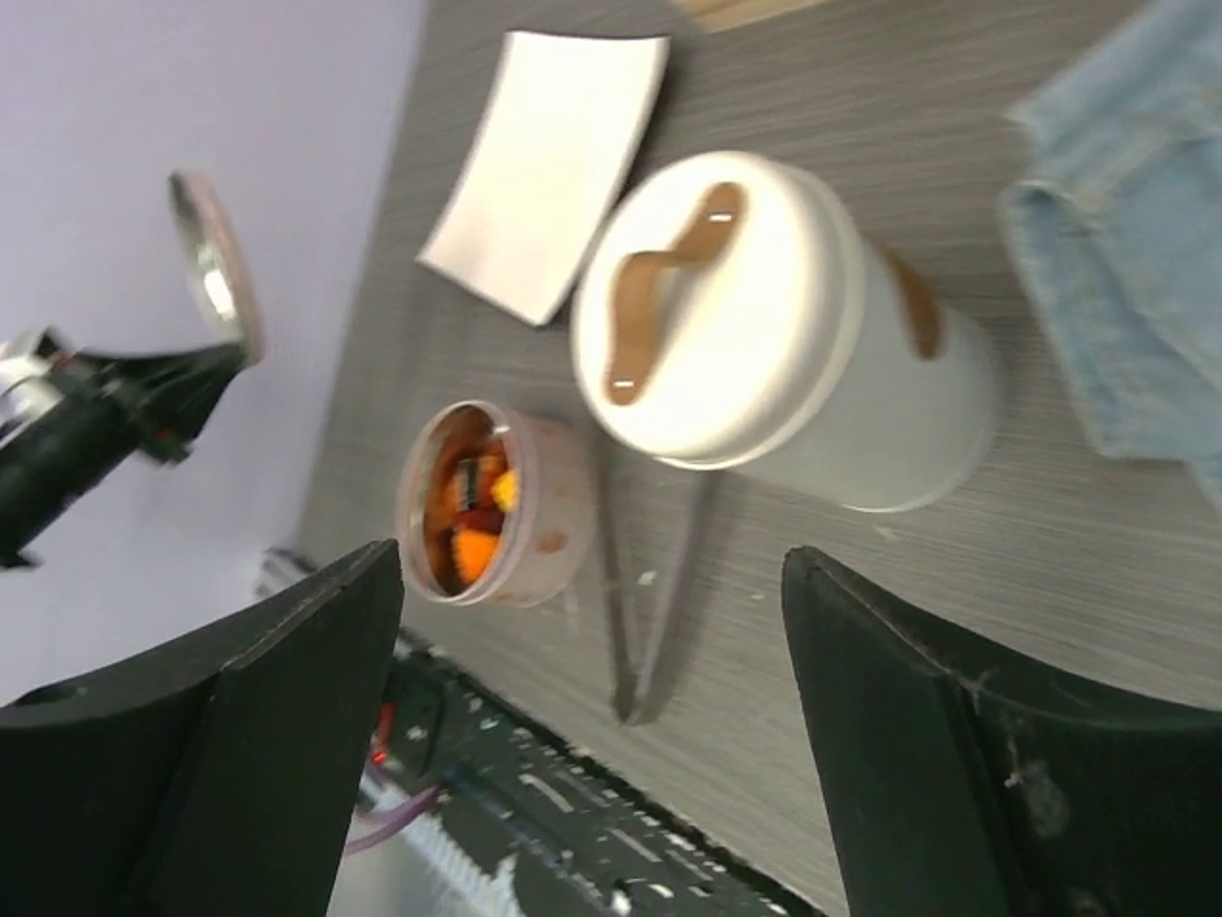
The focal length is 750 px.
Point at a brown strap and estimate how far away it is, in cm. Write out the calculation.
Location: (715, 220)
Endpoints: (607, 370), (714, 185)
Size in pixels = sqrt((714 - 607)^2 + (370 - 185)^2) = 214 px
Actual size ≈ 7.1 cm
Depth = focal length * actual size / size in pixels = 750 * 7.1 / 214 = 24.9 cm
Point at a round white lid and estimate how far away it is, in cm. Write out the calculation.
Location: (760, 323)
Endpoints: (657, 455), (781, 165)
Size in pixels = sqrt((781 - 657)^2 + (455 - 165)^2) = 315 px
Actual size ≈ 10.1 cm
Depth = focal length * actual size / size in pixels = 750 * 10.1 / 315 = 24.0 cm
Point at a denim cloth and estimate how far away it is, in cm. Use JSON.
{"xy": [1114, 214], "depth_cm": 25.5}
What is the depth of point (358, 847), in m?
0.624
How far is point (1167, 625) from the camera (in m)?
0.272
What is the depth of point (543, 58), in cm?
59.8
